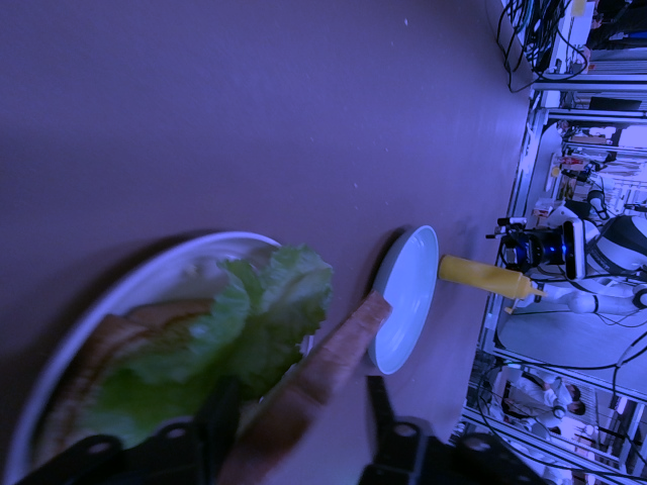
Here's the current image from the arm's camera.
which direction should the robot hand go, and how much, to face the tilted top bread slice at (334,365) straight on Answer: 0.013 m to the right / 0.018 m up
